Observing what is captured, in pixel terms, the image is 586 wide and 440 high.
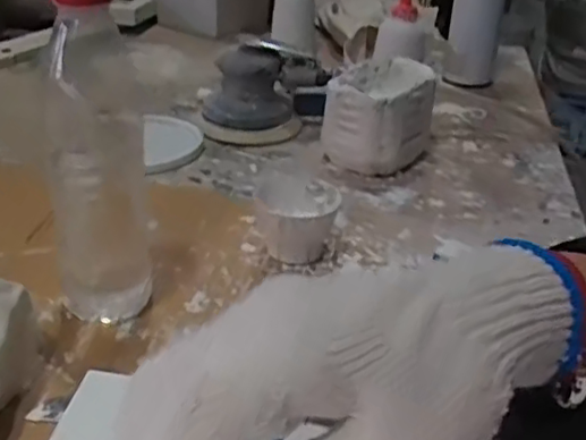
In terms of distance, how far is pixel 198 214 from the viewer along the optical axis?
0.59 meters

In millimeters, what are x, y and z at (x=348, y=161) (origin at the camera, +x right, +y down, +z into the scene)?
(54, -57, 687)

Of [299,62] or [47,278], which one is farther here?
[299,62]

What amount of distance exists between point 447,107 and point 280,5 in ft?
0.99

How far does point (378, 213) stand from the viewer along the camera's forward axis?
60.6 cm

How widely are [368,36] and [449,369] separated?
80.1cm

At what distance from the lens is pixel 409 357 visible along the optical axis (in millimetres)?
191

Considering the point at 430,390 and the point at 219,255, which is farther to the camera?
the point at 219,255

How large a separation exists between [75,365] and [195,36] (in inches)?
29.46

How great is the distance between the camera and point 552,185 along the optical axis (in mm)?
686

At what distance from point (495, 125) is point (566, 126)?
2.11m

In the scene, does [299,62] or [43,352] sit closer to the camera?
[43,352]

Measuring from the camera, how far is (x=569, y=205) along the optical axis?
2.148ft

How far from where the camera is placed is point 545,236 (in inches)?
24.19

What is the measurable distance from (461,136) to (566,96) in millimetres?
2035

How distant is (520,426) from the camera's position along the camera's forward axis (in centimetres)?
25.5

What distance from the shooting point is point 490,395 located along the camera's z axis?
0.20 metres

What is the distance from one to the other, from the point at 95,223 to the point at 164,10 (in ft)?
2.59

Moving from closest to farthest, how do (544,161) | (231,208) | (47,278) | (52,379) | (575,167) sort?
(52,379) → (47,278) → (231,208) → (544,161) → (575,167)

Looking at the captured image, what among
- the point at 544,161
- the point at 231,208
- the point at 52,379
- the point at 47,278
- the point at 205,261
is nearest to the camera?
the point at 52,379

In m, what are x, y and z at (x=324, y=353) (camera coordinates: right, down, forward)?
(0.008, 0.034, 0.184)

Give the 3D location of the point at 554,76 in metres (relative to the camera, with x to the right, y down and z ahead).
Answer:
(0.950, -0.522, 2.611)

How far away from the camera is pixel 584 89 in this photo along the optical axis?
2608 mm
